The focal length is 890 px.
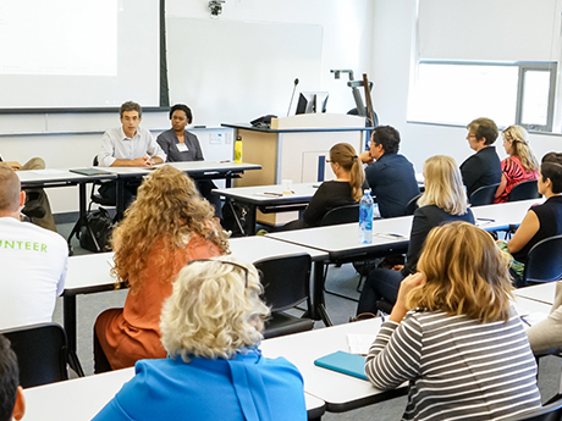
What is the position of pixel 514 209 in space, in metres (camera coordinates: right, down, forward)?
(1.62, -0.01, 6.15)

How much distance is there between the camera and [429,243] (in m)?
2.55

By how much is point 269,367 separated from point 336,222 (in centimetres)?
373

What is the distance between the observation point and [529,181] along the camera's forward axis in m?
6.72

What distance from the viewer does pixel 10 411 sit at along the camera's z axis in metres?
1.55

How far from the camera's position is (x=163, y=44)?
904 cm

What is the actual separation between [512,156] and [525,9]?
3280 mm

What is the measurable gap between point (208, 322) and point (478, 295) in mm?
888

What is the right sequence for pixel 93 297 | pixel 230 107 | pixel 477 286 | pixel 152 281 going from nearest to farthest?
pixel 477 286 → pixel 152 281 → pixel 93 297 → pixel 230 107

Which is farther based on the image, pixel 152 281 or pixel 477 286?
pixel 152 281

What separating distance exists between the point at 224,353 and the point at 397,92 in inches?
368

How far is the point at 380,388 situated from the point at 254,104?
25.0 feet

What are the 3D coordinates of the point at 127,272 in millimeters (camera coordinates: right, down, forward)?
(-546, 222, 3195)

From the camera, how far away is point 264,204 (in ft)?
21.0

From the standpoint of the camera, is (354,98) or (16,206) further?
(354,98)

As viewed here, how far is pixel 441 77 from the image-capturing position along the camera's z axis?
1062 centimetres

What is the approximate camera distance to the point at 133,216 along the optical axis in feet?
10.7

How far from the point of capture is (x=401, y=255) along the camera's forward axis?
5221mm

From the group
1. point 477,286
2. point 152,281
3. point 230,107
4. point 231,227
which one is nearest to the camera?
point 477,286

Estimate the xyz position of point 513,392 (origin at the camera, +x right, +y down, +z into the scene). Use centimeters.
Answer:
(62, 48, 235)

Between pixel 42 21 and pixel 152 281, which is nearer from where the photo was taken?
pixel 152 281

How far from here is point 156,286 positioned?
3146mm

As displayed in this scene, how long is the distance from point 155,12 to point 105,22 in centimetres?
56
